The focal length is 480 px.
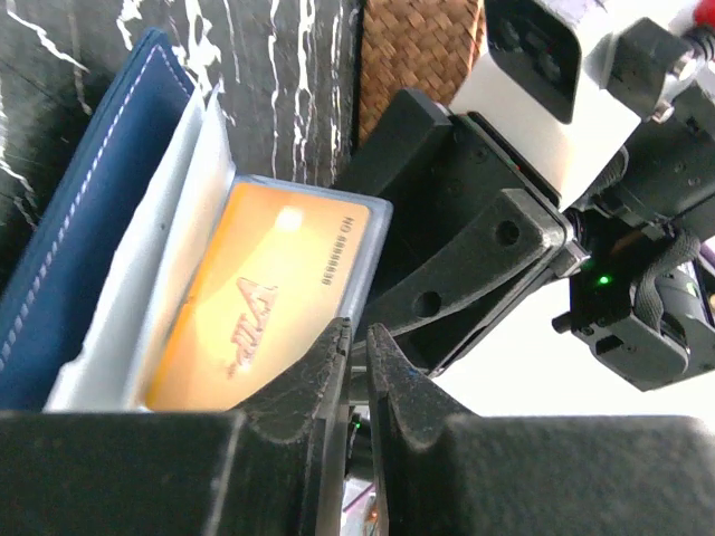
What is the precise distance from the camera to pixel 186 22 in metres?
0.16

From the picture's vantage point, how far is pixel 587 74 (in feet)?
0.43

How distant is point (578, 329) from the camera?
0.789 ft

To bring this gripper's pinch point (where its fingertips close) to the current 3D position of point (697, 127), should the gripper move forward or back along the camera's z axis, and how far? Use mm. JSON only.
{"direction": "forward", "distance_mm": 23}

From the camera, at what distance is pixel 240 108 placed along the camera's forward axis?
19.8 centimetres

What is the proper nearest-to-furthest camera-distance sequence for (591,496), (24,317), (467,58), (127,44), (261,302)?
(591,496), (24,317), (127,44), (261,302), (467,58)

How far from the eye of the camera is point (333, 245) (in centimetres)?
16.2

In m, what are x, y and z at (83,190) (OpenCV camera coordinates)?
(-0.064, -0.018, 0.113)

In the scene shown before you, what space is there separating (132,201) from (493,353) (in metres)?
0.68

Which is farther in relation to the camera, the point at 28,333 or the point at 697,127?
the point at 697,127

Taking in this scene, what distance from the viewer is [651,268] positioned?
0.22m

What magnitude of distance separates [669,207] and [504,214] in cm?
10.1

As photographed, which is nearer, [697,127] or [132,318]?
[132,318]

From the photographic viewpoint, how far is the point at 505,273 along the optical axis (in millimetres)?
140

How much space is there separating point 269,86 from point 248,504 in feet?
0.68

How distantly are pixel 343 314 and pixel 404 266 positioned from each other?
0.132ft

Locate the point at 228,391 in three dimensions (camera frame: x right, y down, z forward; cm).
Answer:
(-4.0, 3.8, 14.9)

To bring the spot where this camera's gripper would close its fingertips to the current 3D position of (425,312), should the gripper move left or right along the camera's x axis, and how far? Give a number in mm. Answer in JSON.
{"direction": "right", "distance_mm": 22}

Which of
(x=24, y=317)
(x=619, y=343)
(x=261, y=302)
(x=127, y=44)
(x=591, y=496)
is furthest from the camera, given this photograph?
(x=619, y=343)

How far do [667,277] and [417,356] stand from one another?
14.4 cm

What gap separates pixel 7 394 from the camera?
0.10 m

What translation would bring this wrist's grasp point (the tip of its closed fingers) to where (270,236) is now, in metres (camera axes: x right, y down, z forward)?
(-0.029, -0.030, 0.017)

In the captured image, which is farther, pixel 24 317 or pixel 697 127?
pixel 697 127

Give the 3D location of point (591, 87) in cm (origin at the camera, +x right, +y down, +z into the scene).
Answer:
(6.6, -5.1, 13.5)

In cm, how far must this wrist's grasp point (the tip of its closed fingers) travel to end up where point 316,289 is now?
2.0

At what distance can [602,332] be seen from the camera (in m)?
0.23

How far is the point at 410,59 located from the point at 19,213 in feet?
0.94
